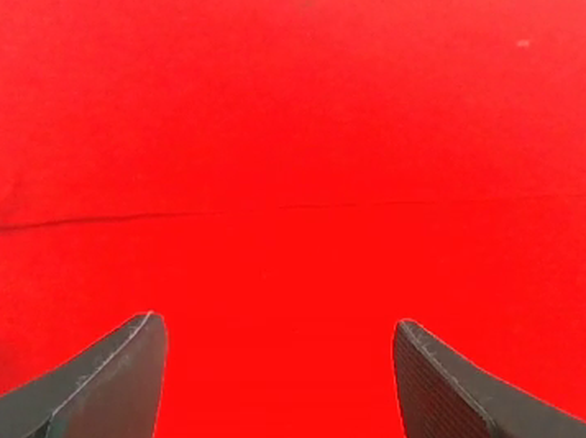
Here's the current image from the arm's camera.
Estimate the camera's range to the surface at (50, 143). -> 219 mm
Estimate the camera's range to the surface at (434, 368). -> 109 mm
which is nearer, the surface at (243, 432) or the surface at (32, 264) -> the surface at (32, 264)
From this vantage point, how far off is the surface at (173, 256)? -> 238 mm
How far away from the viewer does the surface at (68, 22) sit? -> 224 mm
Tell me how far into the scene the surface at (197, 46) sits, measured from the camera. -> 245 mm
